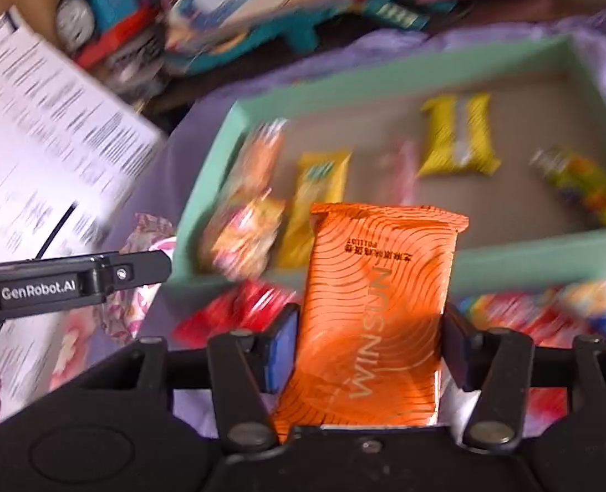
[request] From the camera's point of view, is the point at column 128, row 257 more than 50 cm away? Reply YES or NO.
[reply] NO.
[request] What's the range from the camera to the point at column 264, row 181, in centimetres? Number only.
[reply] 41.3
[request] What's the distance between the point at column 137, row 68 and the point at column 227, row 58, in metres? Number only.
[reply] 0.308
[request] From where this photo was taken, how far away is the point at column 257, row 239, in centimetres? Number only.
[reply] 35.1
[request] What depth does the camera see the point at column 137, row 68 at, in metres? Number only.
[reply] 0.755
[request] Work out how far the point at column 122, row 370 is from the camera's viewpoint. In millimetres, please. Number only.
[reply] 82
